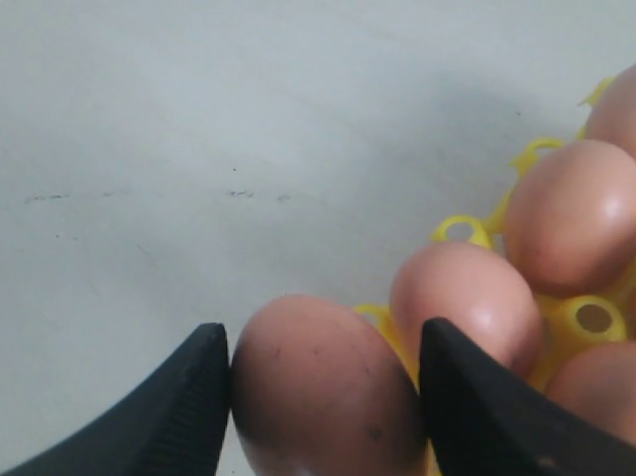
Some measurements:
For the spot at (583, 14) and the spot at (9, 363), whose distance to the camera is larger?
spot at (583, 14)
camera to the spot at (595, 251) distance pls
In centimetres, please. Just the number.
15.2
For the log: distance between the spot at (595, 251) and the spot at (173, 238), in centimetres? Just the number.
19.1
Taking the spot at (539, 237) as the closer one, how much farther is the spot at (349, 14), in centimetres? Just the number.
17.8
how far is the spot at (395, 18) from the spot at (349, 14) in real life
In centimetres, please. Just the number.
3.2
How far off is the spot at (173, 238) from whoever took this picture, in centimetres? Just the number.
25.9
